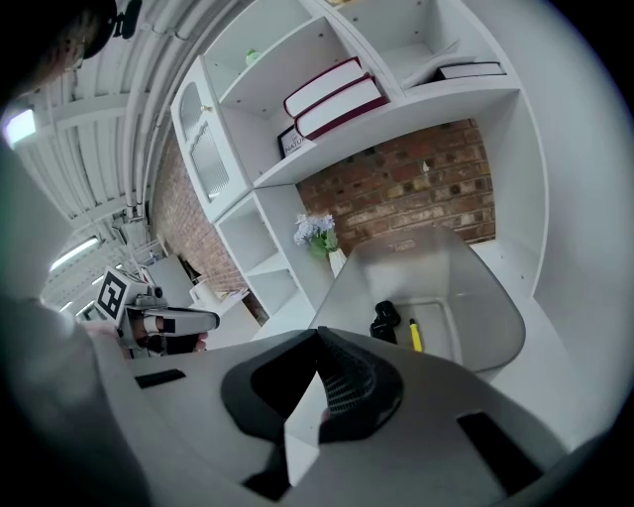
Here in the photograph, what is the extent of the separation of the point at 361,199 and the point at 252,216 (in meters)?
0.515

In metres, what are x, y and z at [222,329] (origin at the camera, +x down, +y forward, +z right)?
(0.569, 0.987, -0.738)

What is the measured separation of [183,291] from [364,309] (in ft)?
8.365

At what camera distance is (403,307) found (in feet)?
1.420

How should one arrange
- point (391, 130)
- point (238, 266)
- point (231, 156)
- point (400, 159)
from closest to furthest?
1. point (391, 130)
2. point (231, 156)
3. point (400, 159)
4. point (238, 266)

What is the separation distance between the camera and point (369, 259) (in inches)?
17.30

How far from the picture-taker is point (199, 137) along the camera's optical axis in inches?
14.46

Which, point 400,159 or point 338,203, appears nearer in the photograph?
point 400,159

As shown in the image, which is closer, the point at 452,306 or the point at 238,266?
the point at 452,306

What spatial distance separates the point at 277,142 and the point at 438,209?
2.239ft

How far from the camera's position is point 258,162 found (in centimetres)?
41.4

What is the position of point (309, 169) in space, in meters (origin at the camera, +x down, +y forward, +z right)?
(-0.287, 0.456, -0.025)

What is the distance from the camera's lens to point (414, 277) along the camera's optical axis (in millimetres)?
409

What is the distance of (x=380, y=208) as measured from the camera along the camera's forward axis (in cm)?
55.7

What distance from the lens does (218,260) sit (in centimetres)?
131.1

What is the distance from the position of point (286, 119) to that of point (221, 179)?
353 millimetres

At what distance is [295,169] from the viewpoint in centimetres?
39.2

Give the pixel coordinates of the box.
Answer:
[467,297]
